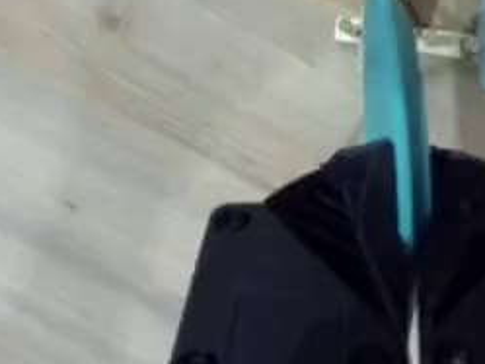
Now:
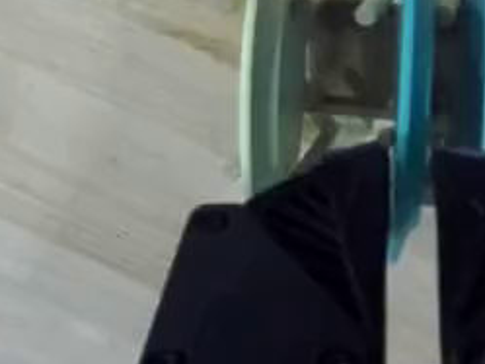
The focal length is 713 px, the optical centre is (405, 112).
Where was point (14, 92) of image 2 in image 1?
[150, 6]
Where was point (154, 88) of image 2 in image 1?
[261, 8]
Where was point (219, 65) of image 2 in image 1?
out of view
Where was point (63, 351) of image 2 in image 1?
[138, 229]
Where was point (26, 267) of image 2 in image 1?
[124, 151]
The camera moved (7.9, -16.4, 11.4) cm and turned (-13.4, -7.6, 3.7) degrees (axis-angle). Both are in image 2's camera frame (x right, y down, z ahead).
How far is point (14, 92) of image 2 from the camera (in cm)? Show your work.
Match in image 1: (150, 6)
Lens distortion: small
Corrected for the turn = (150, 6) rotated by (13.4, 7.6, -3.7) degrees = (229, -152)
Disparity in y = -152 - 92 = -244 px
Pixels from centre = -152 - 112 = -264 px
Depth = (focal length * move down - pixels from centre * move ahead) / disparity = (713 * (-16.4) - (-264) * 11.4) / (-244) = (-11693.2 - (-3009.6)) / (-244) = -8683.6 / (-244) = 35.6 cm
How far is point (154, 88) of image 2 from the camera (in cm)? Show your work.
Match in image 1: (261, 8)
Lens distortion: small
Corrected for the turn = (261, 8) rotated by (13.4, 7.6, -3.7) degrees = (340, -161)
Disparity in y = -161 - 88 = -249 px
Pixels from centre = -161 - 112 = -273 px
Depth = (focal length * move down - pixels from centre * move ahead) / disparity = (713 * (-16.4) - (-273) * 11.4) / (-249) = (-11693.2 - (-3112.2)) / (-249) = -8581 / (-249) = 34.5 cm
